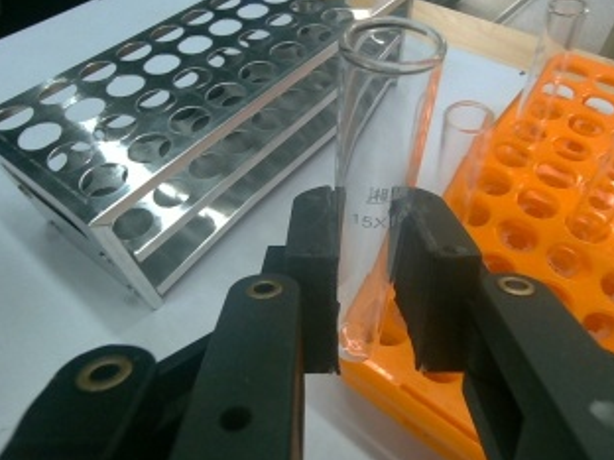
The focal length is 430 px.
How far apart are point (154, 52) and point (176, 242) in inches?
4.16

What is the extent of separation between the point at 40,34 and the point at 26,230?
247 mm

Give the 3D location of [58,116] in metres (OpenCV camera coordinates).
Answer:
(-0.116, -0.053, 0.206)

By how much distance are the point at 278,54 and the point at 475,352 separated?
19.9cm

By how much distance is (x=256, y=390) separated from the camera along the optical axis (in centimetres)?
5.3

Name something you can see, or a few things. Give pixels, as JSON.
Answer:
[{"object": "glass test tube", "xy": [380, 140]}]

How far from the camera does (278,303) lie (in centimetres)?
7.0

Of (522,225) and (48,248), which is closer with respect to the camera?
(522,225)

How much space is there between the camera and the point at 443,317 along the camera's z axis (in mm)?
79

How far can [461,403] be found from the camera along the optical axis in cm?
13.8

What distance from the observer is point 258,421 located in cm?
4.8

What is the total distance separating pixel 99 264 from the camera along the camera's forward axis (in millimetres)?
236

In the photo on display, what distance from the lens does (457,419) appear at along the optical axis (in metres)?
0.136

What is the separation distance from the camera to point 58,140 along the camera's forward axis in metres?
0.196

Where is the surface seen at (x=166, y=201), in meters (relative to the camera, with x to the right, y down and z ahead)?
(-0.066, -0.013, 0.205)

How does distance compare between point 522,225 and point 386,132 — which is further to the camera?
point 522,225

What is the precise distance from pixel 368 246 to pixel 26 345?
0.676ft

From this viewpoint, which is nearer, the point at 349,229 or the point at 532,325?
the point at 532,325
